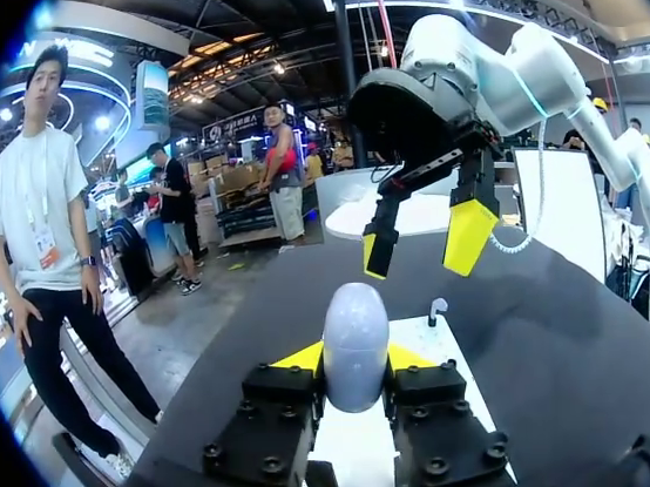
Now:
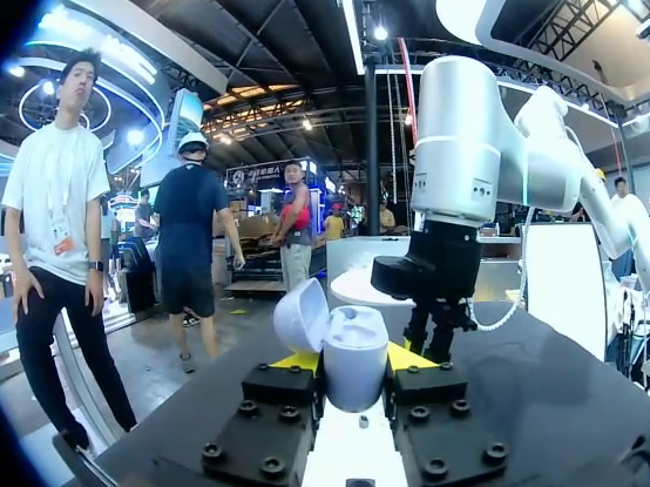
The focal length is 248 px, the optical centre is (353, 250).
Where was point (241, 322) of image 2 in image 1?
[240, 276]
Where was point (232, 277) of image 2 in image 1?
[225, 233]
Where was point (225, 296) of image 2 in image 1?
[221, 253]
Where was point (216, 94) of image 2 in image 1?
[179, 57]
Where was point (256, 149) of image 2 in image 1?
[229, 102]
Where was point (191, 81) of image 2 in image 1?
[151, 52]
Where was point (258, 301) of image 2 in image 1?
[254, 251]
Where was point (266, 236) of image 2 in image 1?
[253, 185]
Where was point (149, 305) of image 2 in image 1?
[148, 283]
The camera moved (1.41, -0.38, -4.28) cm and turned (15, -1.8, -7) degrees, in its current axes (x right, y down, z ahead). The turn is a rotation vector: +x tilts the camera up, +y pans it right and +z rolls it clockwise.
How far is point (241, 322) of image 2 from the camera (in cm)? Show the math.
In image 1: (240, 276)
Lens distortion: too large to triangulate
Depth ≈ 213.9 cm
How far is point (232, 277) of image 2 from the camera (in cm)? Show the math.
In image 1: (225, 233)
Lens distortion: too large to triangulate
Depth ≈ 317.6 cm
